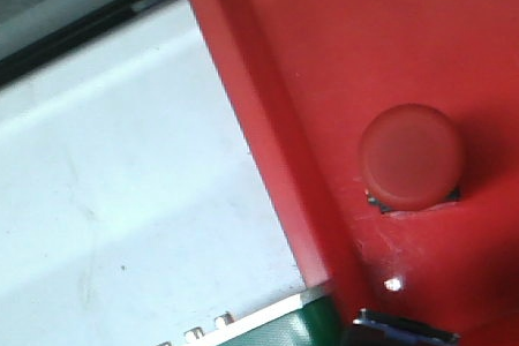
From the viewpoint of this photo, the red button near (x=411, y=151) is 8 in away.
